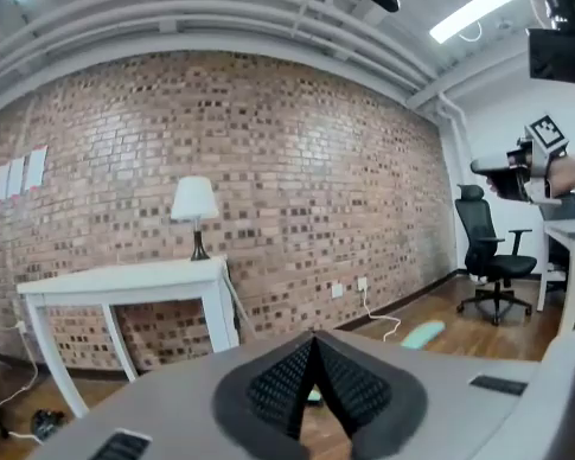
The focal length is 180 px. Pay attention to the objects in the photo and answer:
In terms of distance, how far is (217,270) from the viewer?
493 millimetres

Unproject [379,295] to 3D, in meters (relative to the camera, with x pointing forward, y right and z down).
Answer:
(1.343, 0.785, 0.560)

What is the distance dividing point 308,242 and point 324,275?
26.1 cm

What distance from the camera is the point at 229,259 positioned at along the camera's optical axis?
100.8 cm

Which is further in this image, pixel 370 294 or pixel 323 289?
pixel 370 294

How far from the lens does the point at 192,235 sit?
0.954 m

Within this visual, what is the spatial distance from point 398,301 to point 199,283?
1678 millimetres

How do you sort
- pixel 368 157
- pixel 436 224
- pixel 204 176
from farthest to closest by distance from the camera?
pixel 436 224 → pixel 368 157 → pixel 204 176

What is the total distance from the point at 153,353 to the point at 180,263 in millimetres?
678

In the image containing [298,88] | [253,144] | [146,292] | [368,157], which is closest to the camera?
[146,292]

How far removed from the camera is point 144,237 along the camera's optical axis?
0.864 m

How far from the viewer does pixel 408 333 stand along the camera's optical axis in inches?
39.09

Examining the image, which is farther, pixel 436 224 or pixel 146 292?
pixel 436 224

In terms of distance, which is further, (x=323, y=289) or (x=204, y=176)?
(x=323, y=289)

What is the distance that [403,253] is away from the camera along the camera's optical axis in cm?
147.0

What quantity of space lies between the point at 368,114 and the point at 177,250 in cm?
189.8

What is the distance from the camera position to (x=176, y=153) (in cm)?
94.3

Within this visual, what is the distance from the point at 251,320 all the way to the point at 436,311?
5.040 ft

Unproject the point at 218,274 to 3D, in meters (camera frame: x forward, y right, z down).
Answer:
(0.494, -0.201, 0.127)

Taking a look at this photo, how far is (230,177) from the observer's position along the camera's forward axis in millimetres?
1039

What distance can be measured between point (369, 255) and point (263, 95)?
1.451m

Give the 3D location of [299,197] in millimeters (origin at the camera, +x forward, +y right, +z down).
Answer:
(1170, 77, -216)

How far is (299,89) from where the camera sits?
1.225 meters
